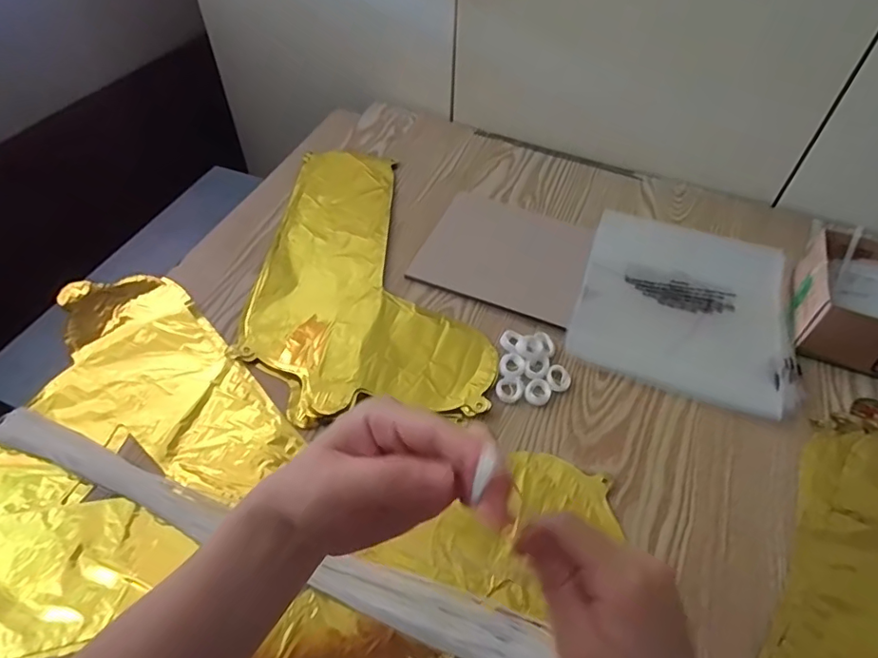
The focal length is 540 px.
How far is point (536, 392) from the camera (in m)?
0.497
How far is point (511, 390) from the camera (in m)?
0.497
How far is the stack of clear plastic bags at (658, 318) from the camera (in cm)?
56.6
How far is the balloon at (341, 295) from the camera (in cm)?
59.9
